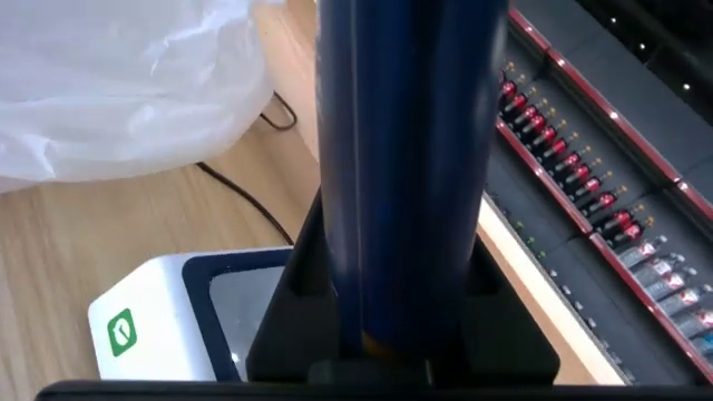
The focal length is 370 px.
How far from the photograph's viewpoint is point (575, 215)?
1596 millimetres

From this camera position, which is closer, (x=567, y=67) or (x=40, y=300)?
(x=40, y=300)

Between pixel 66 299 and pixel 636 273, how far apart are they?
72.55 inches

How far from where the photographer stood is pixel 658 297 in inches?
56.40

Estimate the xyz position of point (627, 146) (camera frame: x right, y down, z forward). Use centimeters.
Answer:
(116.7, -23.1, 154.5)

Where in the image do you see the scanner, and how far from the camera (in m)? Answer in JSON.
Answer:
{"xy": [191, 318], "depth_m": 0.161}

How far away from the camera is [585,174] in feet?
5.272

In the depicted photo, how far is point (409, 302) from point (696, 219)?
1893mm

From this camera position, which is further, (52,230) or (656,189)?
(656,189)

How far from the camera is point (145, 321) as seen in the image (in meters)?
0.159

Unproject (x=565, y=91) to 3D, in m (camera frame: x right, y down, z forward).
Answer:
(0.982, -0.507, 1.689)

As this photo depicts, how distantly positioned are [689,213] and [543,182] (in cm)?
53.4

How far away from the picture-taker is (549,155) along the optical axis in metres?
1.698

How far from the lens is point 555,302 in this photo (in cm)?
31.7

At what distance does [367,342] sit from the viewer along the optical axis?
0.066 m

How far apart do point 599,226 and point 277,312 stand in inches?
72.60

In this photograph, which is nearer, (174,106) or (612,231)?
(174,106)

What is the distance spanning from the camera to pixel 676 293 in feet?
4.640

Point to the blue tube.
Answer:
(407,167)

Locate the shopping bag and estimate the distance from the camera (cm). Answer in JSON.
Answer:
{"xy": [123, 77], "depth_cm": 15.8}
